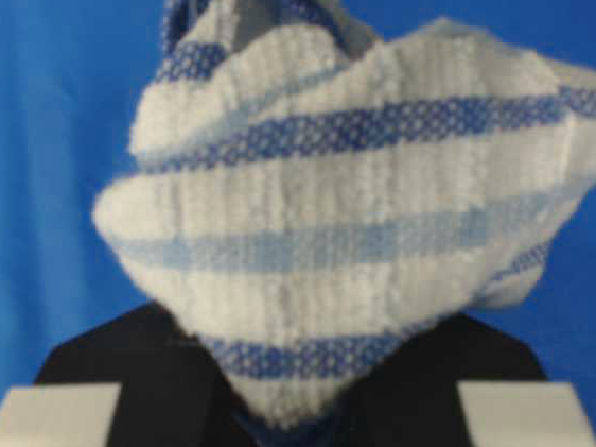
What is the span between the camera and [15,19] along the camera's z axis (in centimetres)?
28.7

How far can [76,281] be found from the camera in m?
0.259

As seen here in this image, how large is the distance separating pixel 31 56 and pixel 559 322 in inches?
9.10

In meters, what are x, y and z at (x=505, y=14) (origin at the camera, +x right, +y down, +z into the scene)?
(0.081, -0.082, 0.269)

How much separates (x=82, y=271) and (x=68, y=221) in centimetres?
2.1

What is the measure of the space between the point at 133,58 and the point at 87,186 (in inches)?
2.18

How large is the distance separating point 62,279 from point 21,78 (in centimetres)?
8.7

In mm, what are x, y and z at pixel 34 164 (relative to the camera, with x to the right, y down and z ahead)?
(-104, -24, 272)

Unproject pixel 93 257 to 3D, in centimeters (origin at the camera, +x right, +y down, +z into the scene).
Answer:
(-7.7, 1.3, 26.1)

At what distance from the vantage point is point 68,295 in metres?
0.258

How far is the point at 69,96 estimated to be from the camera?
278 mm

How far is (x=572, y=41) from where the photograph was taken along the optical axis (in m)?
0.269

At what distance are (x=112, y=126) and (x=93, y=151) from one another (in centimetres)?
1.2

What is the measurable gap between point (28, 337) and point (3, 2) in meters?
0.140

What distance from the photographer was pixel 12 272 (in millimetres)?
262

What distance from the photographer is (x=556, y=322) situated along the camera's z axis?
0.803 ft

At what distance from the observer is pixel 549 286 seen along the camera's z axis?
247mm

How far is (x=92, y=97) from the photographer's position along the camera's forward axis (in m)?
0.277
